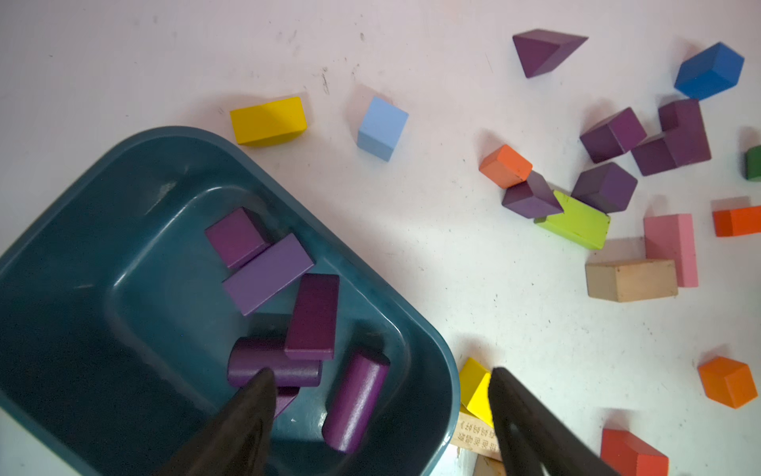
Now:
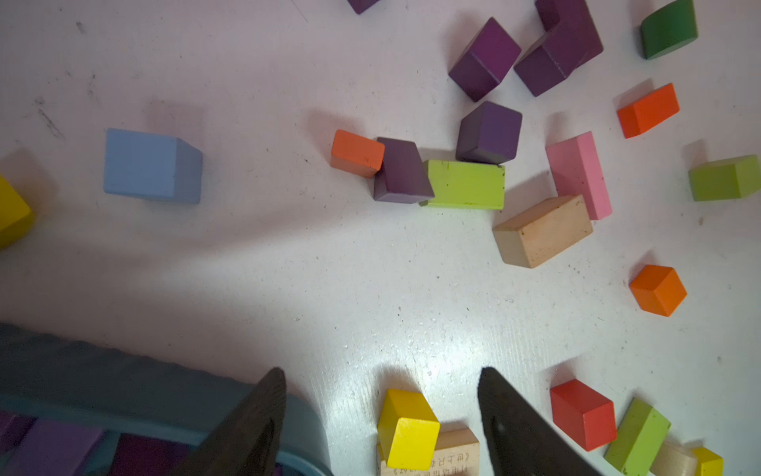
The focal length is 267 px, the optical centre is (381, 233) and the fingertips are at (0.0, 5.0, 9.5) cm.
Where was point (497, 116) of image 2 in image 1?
[618, 174]
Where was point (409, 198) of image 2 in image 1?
[538, 208]
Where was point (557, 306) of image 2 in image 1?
[626, 355]
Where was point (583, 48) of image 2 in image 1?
[696, 151]
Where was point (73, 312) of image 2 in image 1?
[291, 200]
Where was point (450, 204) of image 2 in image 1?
[560, 229]
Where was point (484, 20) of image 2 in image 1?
[621, 108]
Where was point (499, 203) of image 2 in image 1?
[600, 243]
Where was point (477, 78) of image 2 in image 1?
[605, 145]
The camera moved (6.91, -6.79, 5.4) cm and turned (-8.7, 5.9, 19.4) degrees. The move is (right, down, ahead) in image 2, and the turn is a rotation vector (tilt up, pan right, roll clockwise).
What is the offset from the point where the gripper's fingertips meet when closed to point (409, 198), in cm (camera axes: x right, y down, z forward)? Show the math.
Same point in image 1: (538, 208)
Lens distortion: small
Without the rotation = (538, 208) rotated by (8.7, -5.9, -19.4) degrees = (485, 123)
Parallax in x = 485 - 409 = 76 px
Pixels from centre = 485 - 381 = 104 px
Depth = (focal length · move right - pixels from centre · move ahead) / parallax = (267 · 6.91 - 104 · 5.4) / 76 = (1844.97 - 561.6) / 76 = 1283.37 / 76 = 16.9 cm
Right of the camera ≈ 1.8 cm
Down from the camera ≈ -2.0 cm
From the fingertips = (right, down, depth) - fingertips = (1.8, -2.0, 16.9) - (0.0, 5.0, 9.5) = (1.8, -7.0, 7.4) cm
Between the fingers? no
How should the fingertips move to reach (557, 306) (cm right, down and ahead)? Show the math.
Same point in image 1: (626, 355)
Lens distortion: small
Without the rotation = (626, 355) rotated by (8.7, -5.9, -19.4) degrees = (590, 229)
Parallax in y = 229 - 306 = -77 px
Pixels from centre = 229 - 233 = -4 px
Depth = (focal length · move down - pixels from centre · move ahead) / parallax = (267 · (-6.79) - (-4) · 5.4) / (-77) = (-1812.93 - (-21.6)) / (-77) = -1791.33 / (-77) = 23.3 cm
Right of the camera ≈ 15.4 cm
Down from the camera ≈ 6.0 cm
From the fingertips = (right, down, depth) - fingertips = (15.4, 6.0, 23.3) - (0.0, 5.0, 9.5) = (15.4, 1.0, 13.8) cm
Between the fingers? no
